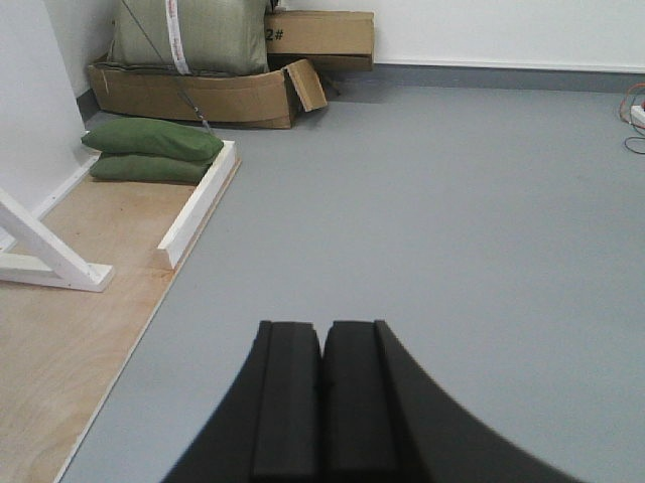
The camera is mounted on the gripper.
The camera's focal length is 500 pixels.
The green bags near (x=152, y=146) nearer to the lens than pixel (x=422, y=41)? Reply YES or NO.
YES
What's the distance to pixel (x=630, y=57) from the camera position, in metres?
I'd estimate 2.354 metres.
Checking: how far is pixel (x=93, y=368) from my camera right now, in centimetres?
Roughly 118.5 centimetres from the viewpoint.
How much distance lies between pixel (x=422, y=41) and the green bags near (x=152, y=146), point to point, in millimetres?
It's about 1435 millimetres.
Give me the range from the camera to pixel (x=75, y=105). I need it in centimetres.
It's roughly 182.4 centimetres from the lens.
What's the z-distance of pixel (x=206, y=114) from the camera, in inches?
I'd estimate 86.3 inches.
